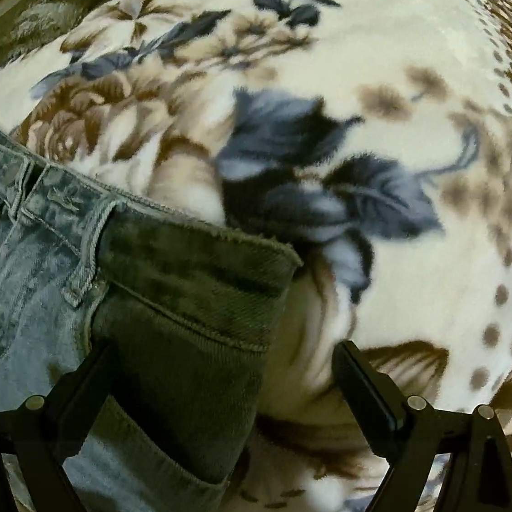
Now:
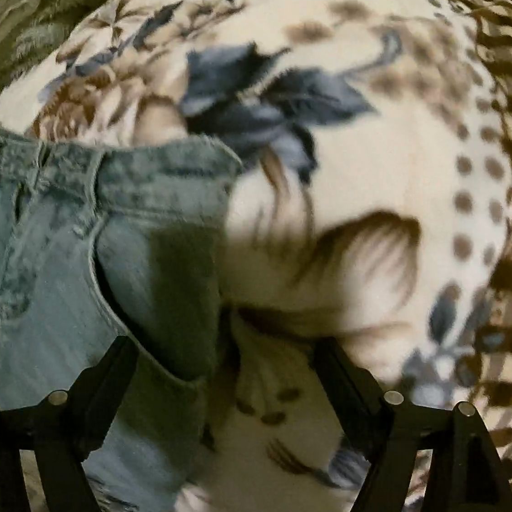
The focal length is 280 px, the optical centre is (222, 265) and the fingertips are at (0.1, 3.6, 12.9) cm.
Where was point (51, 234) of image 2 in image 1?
[33, 284]
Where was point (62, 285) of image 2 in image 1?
[49, 354]
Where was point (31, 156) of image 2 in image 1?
[14, 173]
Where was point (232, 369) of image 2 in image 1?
[241, 468]
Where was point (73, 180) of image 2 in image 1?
[64, 223]
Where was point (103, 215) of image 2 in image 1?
[102, 287]
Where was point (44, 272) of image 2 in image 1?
[25, 331]
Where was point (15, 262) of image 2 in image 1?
out of view
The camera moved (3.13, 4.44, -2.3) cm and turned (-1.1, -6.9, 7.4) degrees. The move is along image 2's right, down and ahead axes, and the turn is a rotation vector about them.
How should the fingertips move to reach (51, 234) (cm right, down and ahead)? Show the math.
Same point in image 1: (33, 284)
Lens distortion: too large to triangulate
Depth ≈ 17.2 cm
Right of the camera ≈ -12.3 cm
Down from the camera ≈ -2.2 cm
Offset = (right, down, depth) - fingertips = (-12.3, -2.2, 17.2) - (0.1, 3.6, 12.9) = (-12.4, -5.8, 4.3) cm
Is that point where the fingertips would close? no
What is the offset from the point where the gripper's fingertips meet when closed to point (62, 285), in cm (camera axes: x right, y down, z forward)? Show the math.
Same point in image 1: (49, 354)
Lens distortion: too large to triangulate
Depth ≈ 16.7 cm
Right of the camera ≈ -10.8 cm
Down from the camera ≈ 1.3 cm
Offset = (right, down, depth) - fingertips = (-10.8, 1.3, 16.7) - (0.1, 3.6, 12.9) = (-10.9, -2.3, 3.8) cm
Is that point where the fingertips would close? no
